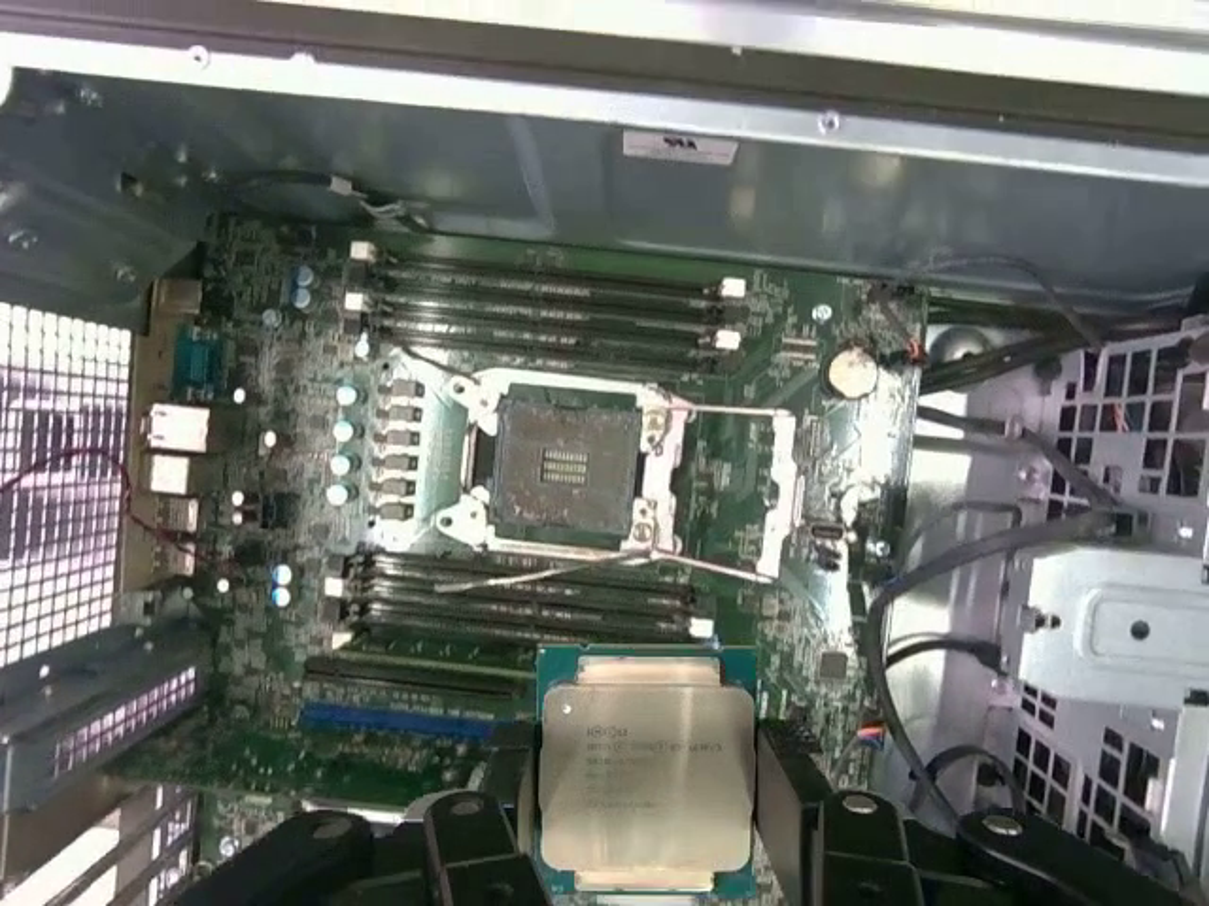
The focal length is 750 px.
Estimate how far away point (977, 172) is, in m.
0.191
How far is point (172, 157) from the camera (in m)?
0.242
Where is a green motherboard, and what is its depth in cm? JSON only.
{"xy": [408, 387], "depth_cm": 30.9}
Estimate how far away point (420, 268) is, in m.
0.311
